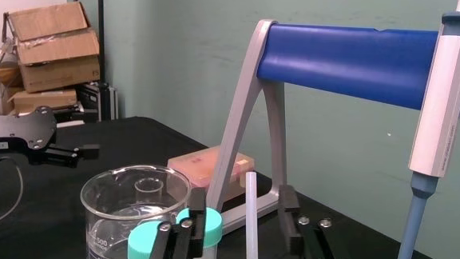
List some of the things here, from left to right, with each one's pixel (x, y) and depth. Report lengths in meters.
- cardboard box: [23, 101], 1.609 m
- cardboard box: [57, 46], 1.655 m

